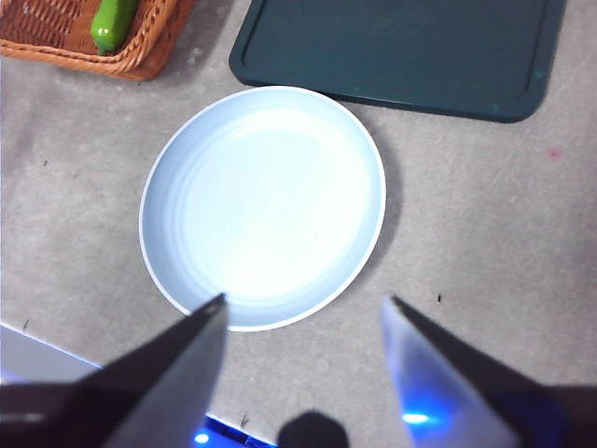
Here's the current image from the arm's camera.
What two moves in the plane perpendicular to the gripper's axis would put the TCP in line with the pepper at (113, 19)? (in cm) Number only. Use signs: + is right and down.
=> (-18.2, -10.7)
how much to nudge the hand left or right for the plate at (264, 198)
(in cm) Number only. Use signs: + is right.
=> -3.5
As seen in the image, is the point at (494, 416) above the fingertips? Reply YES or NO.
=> NO
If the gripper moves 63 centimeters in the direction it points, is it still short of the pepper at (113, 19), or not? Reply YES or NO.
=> NO
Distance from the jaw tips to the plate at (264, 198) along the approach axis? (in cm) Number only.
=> 22.5
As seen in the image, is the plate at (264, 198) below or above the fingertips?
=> above
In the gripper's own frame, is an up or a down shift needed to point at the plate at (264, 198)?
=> down
